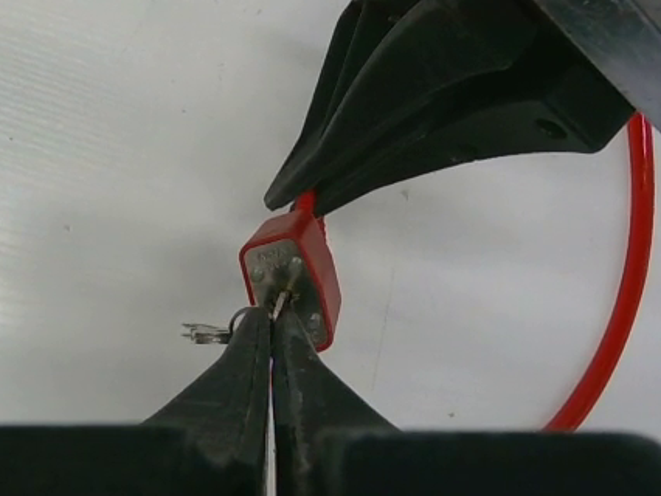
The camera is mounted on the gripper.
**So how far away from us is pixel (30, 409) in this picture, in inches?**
9.9 inches

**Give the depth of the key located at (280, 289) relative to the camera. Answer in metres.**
0.157 metres

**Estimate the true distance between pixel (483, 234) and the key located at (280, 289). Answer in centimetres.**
23.7 centimetres

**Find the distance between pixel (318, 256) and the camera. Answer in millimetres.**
163 millimetres

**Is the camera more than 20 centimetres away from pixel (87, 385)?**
yep

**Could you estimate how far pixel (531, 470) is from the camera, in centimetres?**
3.4 centimetres

